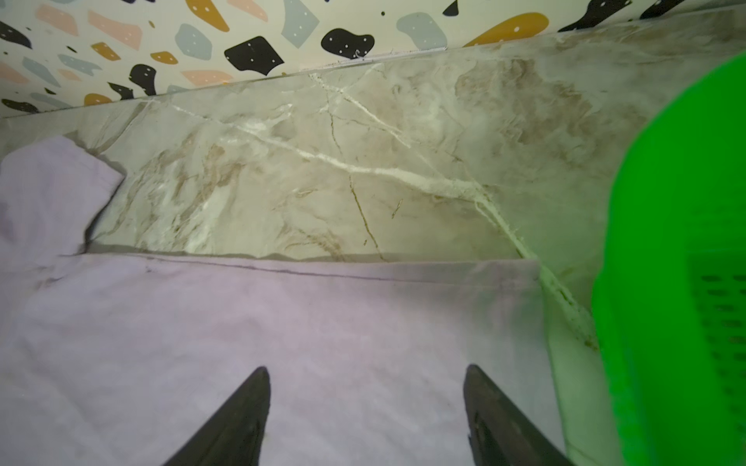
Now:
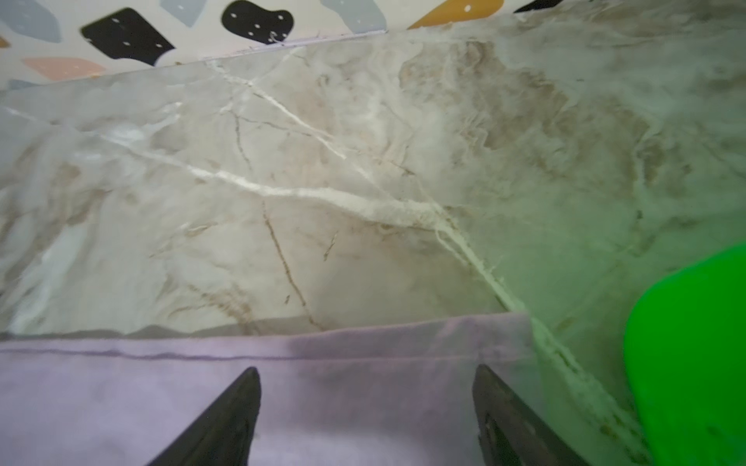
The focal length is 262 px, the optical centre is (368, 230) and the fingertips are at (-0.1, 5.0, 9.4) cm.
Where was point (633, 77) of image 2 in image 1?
[651, 89]
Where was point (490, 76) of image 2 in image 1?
[529, 87]
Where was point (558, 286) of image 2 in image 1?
[565, 245]
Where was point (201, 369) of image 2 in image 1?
[309, 280]
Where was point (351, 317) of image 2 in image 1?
[409, 256]
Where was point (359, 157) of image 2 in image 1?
[421, 147]
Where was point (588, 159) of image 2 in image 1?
[602, 154]
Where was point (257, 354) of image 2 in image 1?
[345, 274]
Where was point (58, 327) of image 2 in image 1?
[215, 250]
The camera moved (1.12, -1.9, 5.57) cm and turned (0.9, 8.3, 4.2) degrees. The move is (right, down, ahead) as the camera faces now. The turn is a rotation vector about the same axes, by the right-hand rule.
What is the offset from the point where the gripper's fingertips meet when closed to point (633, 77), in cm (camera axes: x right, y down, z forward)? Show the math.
Same point in image 1: (651, 89)
Lens distortion: small
Without the rotation = (651, 89) rotated by (-0.9, -8.3, -4.2) degrees = (569, 95)
Shift in x = 569 − 633 = -64 px
Pixels from centre = 569 − 368 = 201 px
Depth = (focal length × move right − pixels from centre × move ahead) ÷ shift = (262 × 1.12 − 201 × 5.57) ÷ (-64) = (293.44 − 1119.57) ÷ (-64) = -826.13 ÷ (-64) = 12.9 cm
Right of the camera ≈ 13.1 cm
Down from the camera ≈ -7.1 cm
From the fingertips = (right, down, depth) − fingertips = (13.1, -7.1, 12.9) − (-0.1, 5.0, 9.4) = (13.2, -12.1, 3.5) cm
Between the fingers? no
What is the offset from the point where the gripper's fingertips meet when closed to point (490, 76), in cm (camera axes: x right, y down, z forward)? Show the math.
Same point in image 1: (529, 87)
Lens distortion: small
Without the rotation = (529, 87) rotated by (-0.9, -8.3, -4.2) degrees = (470, 93)
Shift in x = 470 − 490 = -20 px
Pixels from centre = 470 − 368 = 102 px
Depth = (focal length × move right − pixels from centre × move ahead) ÷ shift = (262 × 1.12 − 102 × 5.57) ÷ (-20) = (293.44 − 568.14) ÷ (-20) = -274.7 ÷ (-20) = 13.7 cm
Right of the camera ≈ 6.5 cm
Down from the camera ≈ -7.5 cm
From the fingertips = (right, down, depth) − fingertips = (6.5, -7.5, 13.7) − (-0.1, 5.0, 9.4) = (6.6, -12.5, 4.3) cm
Between the fingers? no
